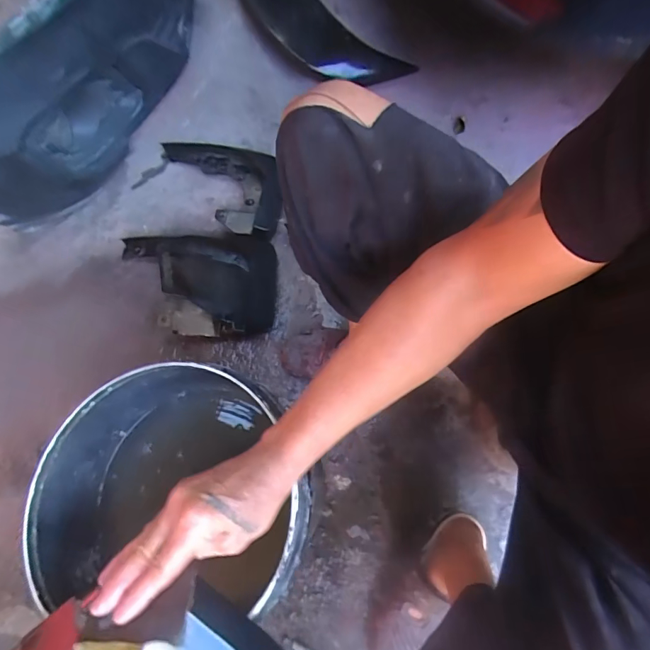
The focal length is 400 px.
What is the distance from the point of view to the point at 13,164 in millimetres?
833

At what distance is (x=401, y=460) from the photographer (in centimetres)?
75.0

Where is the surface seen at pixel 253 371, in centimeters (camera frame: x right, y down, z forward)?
(-14.4, 9.4, 82.0)

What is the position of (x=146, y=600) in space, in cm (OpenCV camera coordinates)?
(-13.7, 21.2, 31.0)

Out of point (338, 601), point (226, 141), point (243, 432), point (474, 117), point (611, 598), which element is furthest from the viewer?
point (226, 141)

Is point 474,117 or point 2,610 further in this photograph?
point 474,117

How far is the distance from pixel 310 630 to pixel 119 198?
1.062 m

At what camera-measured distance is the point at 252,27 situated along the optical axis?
1.200 meters

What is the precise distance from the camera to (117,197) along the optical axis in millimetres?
1068

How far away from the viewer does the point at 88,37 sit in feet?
2.805

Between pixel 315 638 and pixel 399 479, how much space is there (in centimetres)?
28.8

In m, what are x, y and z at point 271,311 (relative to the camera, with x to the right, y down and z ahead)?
(-0.115, -0.028, 0.871)

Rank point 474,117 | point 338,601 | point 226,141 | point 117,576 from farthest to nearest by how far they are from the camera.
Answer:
point 226,141, point 474,117, point 338,601, point 117,576

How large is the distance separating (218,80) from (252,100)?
0.357 ft

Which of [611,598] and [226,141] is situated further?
[226,141]

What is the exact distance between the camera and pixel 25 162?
2.757 feet

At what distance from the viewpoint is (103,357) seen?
85.6 centimetres

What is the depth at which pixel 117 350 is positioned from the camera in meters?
0.855

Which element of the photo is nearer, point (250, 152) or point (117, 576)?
point (117, 576)

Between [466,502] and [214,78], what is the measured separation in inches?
46.36

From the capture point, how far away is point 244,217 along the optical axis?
3.010 ft

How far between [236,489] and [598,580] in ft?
1.107

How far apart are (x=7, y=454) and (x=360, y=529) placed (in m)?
0.744
